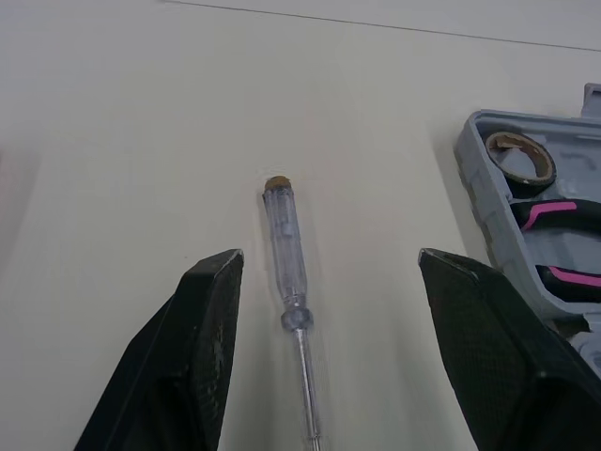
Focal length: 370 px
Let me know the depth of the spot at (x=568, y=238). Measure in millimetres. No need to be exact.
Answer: 194
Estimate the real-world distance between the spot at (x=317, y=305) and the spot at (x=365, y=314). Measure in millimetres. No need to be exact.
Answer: 22
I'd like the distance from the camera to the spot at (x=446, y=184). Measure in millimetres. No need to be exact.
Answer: 214
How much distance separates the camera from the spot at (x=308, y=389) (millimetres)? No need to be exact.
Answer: 143
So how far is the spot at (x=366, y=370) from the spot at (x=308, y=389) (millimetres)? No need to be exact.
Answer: 25
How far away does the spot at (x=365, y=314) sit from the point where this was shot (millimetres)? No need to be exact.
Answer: 163
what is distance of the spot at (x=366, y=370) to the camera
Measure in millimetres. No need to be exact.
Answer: 149
